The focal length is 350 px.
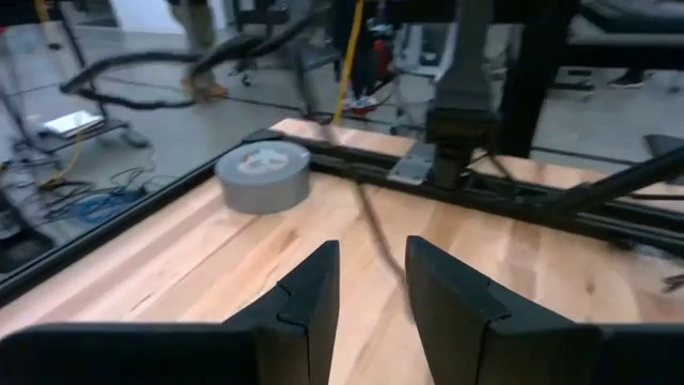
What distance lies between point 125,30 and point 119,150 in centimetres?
356.3

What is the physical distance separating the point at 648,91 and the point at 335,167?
3.811m

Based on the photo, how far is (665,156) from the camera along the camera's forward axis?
0.354 meters

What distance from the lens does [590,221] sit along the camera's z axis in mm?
417

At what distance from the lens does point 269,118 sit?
9.141 feet

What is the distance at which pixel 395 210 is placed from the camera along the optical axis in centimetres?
48.2

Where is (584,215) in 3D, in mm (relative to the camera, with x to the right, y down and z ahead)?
(302, 25, 433)

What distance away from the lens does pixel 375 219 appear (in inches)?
18.31

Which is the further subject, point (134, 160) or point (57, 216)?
point (134, 160)

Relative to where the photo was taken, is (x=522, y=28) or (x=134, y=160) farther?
(x=134, y=160)

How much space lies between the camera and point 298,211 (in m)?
0.487

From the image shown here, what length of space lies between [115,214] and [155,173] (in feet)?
6.066

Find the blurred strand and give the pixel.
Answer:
(374, 224)

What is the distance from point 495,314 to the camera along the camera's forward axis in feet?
0.199

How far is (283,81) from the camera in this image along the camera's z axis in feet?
11.643

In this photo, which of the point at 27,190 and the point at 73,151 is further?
the point at 73,151

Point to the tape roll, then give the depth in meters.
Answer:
(263,175), 0.478 meters

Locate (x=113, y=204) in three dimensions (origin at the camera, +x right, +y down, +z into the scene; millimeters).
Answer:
(-1211, 47, 1801)

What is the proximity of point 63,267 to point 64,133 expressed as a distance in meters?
2.345
